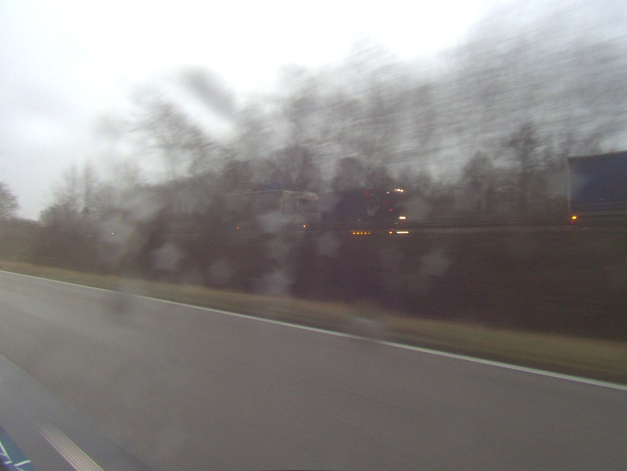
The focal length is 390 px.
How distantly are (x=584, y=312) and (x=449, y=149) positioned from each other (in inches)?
222

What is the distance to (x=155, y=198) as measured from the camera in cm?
2102

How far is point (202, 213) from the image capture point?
17.0 m

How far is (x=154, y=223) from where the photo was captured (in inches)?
748

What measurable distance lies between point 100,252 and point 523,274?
77.5 ft

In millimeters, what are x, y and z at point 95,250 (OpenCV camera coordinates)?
(-13534, 920, 23805)

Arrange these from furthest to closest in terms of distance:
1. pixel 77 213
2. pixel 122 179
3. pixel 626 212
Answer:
1. pixel 122 179
2. pixel 77 213
3. pixel 626 212

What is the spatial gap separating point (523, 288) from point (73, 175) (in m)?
28.8

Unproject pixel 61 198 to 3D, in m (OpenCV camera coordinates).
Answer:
(-17.53, -2.49, 26.65)

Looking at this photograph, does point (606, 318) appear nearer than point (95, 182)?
Yes

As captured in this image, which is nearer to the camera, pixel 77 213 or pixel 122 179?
pixel 77 213

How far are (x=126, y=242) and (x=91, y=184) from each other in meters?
9.32

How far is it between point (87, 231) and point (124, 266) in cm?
459

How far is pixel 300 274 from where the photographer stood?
1359cm

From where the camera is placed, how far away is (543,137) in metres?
8.52

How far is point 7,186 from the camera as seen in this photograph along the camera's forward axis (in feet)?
206

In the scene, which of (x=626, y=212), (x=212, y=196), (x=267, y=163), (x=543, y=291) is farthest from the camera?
(x=212, y=196)

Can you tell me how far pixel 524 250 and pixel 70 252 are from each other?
1097 inches

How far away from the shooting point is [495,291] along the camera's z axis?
29.6 feet

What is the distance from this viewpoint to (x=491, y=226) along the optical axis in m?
9.85

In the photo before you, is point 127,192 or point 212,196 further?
point 127,192

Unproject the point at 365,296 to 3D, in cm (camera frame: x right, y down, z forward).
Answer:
(143, 165, 1087)

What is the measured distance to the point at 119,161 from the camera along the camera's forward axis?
33103 mm
